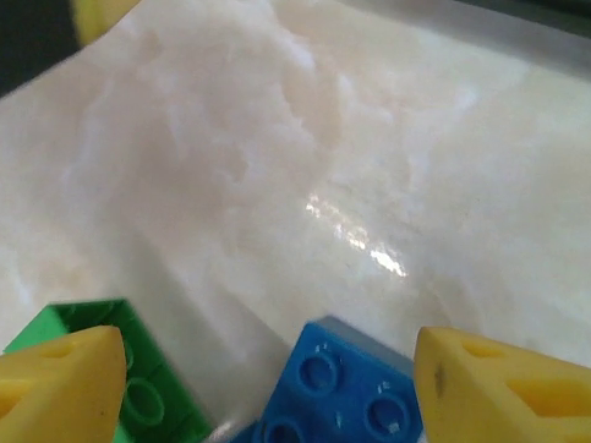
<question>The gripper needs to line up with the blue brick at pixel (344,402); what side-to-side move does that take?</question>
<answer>1.6 cm to the right.</answer>
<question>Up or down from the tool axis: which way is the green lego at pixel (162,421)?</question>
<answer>It's down in the gripper's frame.</answer>
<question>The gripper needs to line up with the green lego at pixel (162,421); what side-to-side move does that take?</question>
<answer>2.8 cm to the left.</answer>
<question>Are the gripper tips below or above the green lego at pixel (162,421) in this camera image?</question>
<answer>The gripper tips appear above the green lego at pixel (162,421) in the camera image.</answer>
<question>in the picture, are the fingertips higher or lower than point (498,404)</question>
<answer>In the picture, the fingertips appear higher than point (498,404).</answer>
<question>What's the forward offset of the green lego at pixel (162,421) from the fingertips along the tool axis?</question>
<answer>Still 1.6 cm.</answer>
